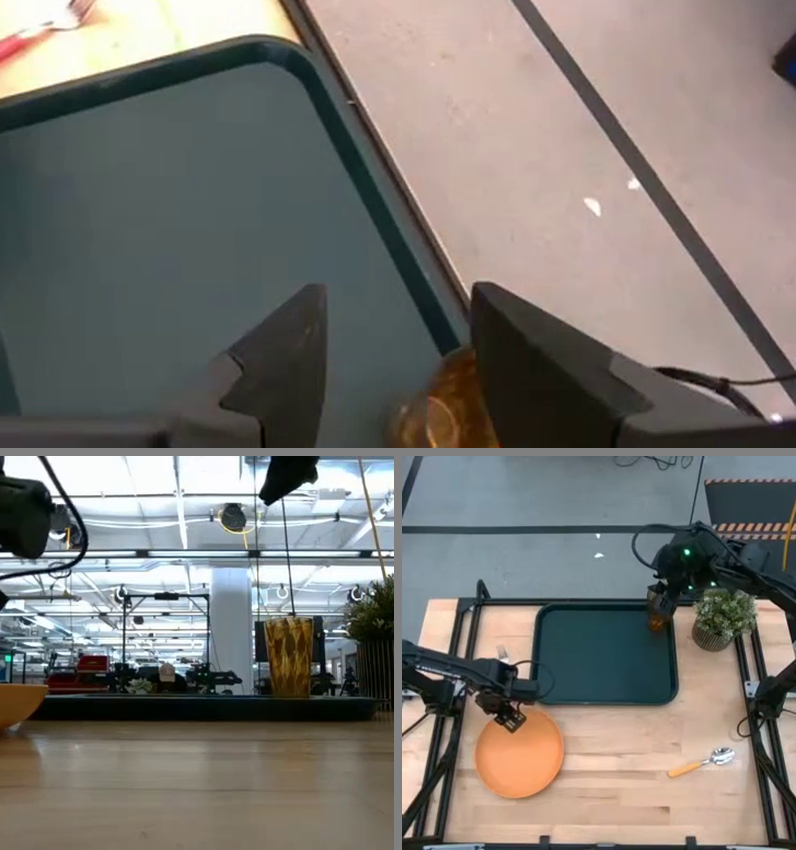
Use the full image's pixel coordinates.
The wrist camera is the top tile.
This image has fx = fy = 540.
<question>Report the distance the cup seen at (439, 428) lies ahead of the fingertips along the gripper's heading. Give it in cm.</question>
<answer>About 16.3cm along the axis.</answer>
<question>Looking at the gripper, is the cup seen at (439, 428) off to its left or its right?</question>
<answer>Right, no doubt.</answer>
